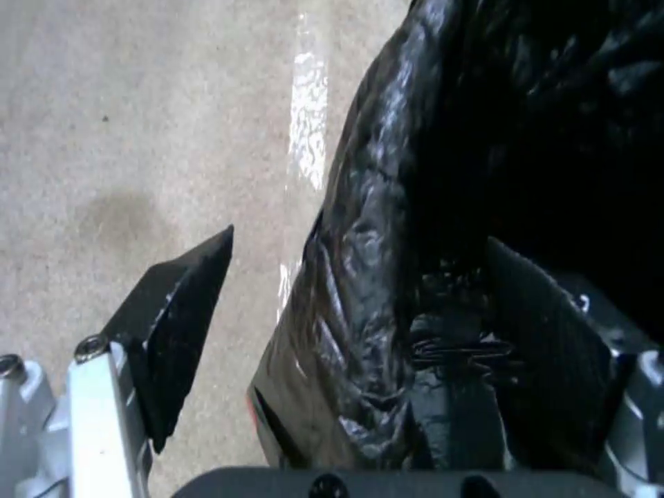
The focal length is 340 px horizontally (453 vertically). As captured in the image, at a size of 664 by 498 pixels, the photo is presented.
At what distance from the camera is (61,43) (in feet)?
1.267

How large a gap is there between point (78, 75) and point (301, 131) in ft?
0.840

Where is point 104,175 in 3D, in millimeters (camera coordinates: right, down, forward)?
(-240, -58, 355)

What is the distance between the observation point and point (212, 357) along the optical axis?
1.067ft

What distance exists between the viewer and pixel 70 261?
328 mm

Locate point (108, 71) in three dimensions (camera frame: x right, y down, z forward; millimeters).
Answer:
(-257, -153, 386)

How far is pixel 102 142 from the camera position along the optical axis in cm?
36.3

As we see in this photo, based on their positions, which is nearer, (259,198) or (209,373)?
(209,373)

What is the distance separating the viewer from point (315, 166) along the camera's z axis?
39.2 cm

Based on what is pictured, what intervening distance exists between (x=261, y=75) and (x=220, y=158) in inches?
3.92

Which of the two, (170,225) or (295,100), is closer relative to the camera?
(170,225)

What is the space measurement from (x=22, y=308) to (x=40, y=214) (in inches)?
2.81

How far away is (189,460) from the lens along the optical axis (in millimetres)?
301

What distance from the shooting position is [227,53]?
41.9 cm

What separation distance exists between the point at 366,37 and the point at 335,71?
63 millimetres

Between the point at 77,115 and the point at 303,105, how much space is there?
0.249 m

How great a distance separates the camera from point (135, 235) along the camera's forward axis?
0.345 m

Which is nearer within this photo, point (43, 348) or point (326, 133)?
point (43, 348)

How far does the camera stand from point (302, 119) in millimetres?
407

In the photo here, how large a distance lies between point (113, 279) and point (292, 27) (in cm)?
31.1

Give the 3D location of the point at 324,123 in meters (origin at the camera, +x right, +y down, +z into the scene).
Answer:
(-0.008, -0.114, 0.409)
